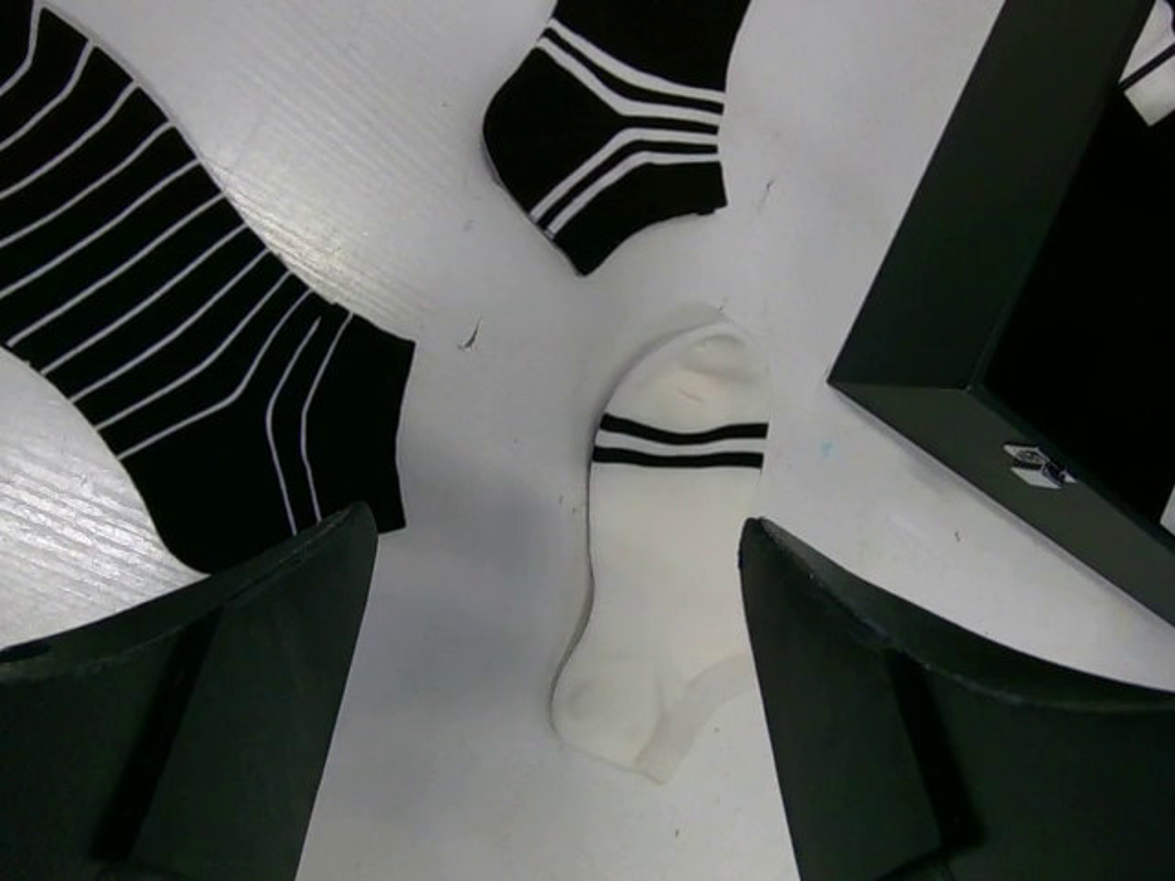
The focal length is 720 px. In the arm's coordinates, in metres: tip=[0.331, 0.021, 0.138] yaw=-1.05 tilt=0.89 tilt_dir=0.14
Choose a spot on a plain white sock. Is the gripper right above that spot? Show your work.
Plain white sock: at (658, 659)
Spot straight below the gripper: (429, 468)
Error right in the image ≈ 0.096 m
Error up in the image ≈ -0.085 m
Image right, in the arm's axes = (cos(yaw), sin(yaw)) = (cos(-1.05), sin(-1.05)) = (0.498, -0.867)
Image up, in the arm's axes = (-sin(yaw), cos(yaw)) = (0.867, 0.498)
Move = error right × image right + error up × image up = 0.096 × (0.498, -0.867) + (-0.085) × (0.867, 0.498) = (-0.026, -0.126) m
New position = tip + move = (0.331, 0.021) + (-0.026, -0.126) = (0.305, -0.105) m
Distance to move = √((-0.026)² + (-0.126)²) = 0.129 m
Lined up (within 0.02 m)? 0.129 ≥ 0.02, so no
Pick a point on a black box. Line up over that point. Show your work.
Black box: at (1021, 353)
Spot straight below the gripper: (429, 468)
Error right in the image ≈ 0.263 m
Error up in the image ≈ 0.049 m
Image right, in the arm's axes = (cos(yaw), sin(yaw)) = (cos(-1.05), sin(-1.05)) = (0.498, -0.867)
Image up, in the arm's axes = (-sin(yaw), cos(yaw)) = (0.867, 0.498)
Move = error right × image right + error up × image up = 0.263 × (0.498, -0.867) + 0.049 × (0.867, 0.498) = (0.173, -0.204) m
New position = tip + move = (0.331, 0.021) + (0.173, -0.204) = (0.504, -0.183) m
Distance to move = √(0.173² + (-0.204)²) = 0.267 m
Already lined up (within 0.02 m)? 0.267 ≥ 0.02, so no
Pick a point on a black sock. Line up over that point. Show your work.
Black sock: at (601, 129)
Spot straight below the gripper: (429, 468)
Error right in the image ≈ 0.063 m
Error up in the image ≈ 0.128 m
Image right, in the arm's axes = (cos(yaw), sin(yaw)) = (cos(-1.05), sin(-1.05)) = (0.498, -0.867)
Image up, in the arm's axes = (-sin(yaw), cos(yaw)) = (0.867, 0.498)
Move = error right × image right + error up × image up = 0.063 × (0.498, -0.867) + 0.128 × (0.867, 0.498) = (0.142, 0.009) m
New position = tip + move = (0.331, 0.021) + (0.142, 0.009) = (0.473, 0.030) m
Distance to move = √(0.142² + 0.009²) = 0.142 m
Already lined up (within 0.02 m)? 0.142 ≥ 0.02, so no
